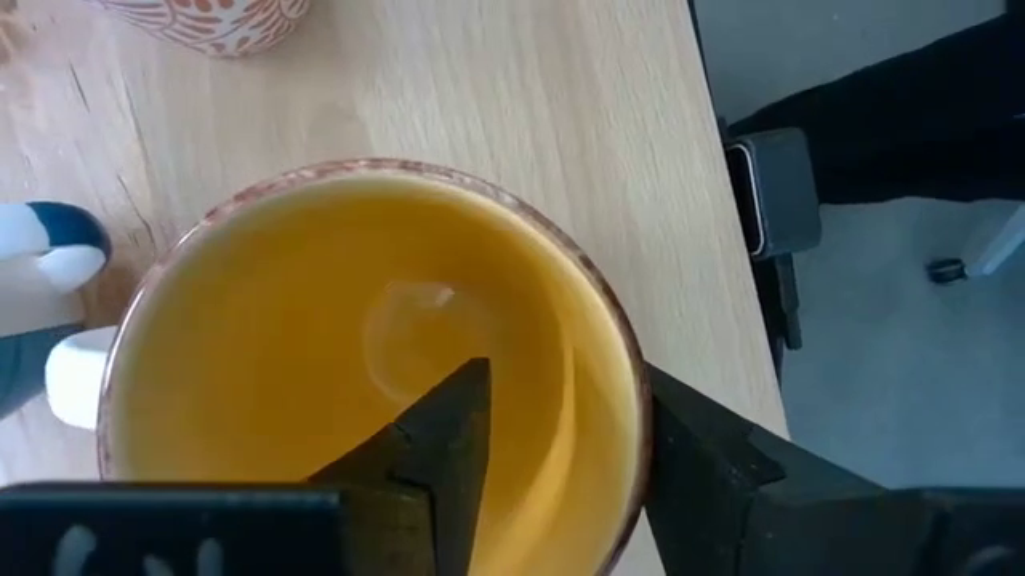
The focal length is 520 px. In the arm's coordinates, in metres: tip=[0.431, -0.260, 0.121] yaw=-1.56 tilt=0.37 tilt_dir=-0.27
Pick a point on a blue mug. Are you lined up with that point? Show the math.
Blue mug: at (55, 240)
Spot straight below the gripper: (520, 345)
Gap right in the image ≈ -0.139 m
Gap up in the image ≈ 0.035 m
Image right, in the arm's axes = (cos(yaw), sin(yaw)) = (cos(-1.56), sin(-1.56)) = (0.011, -1.000)
Image up, in the arm's axes = (-sin(yaw), cos(yaw)) = (1.000, 0.011)
Move = gap right × image right + gap up × image up = -0.139 × (0.011, -1.000) + 0.035 × (1.000, 0.011) = (0.033, 0.139) m
Target = tip + move = (0.431, -0.260) + (0.033, 0.139) = (0.464, -0.121) m
Length of the move = √(0.033² + 0.139²) = 0.143 m
Lined up (within 0.02 m)? 0.143 ≥ 0.02, so no
